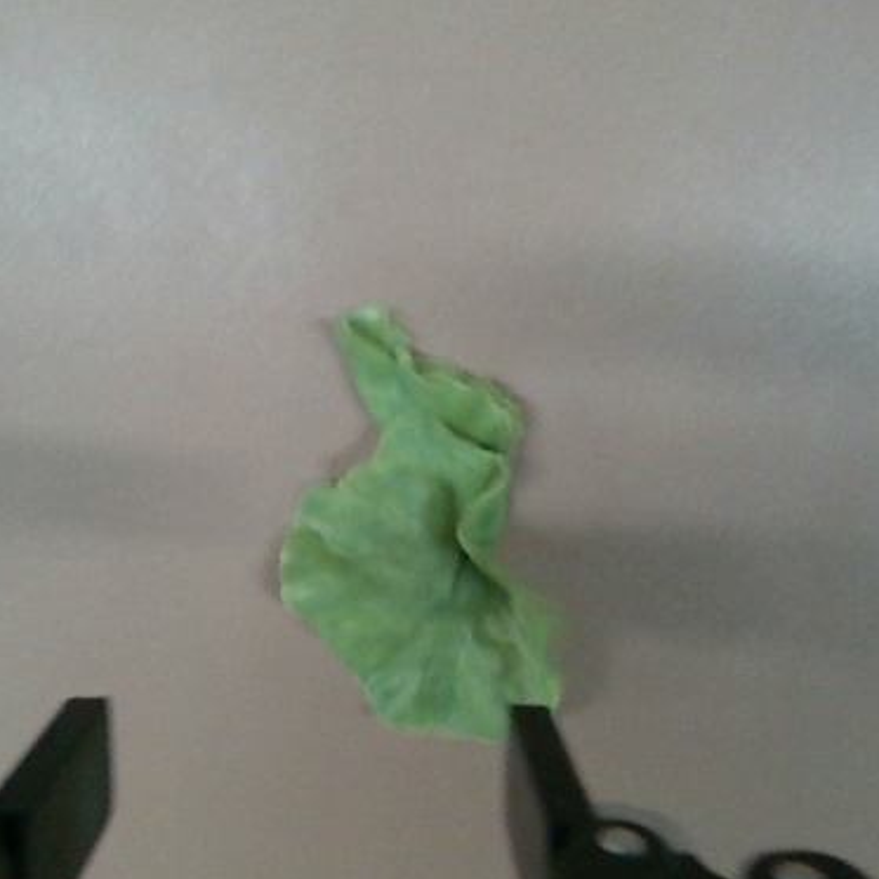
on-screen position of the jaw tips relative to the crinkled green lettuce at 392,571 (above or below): Below.
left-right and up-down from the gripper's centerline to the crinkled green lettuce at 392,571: Right: 0.7 inches, up: 0.1 inches.
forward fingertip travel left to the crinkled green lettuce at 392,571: 5.4 inches.
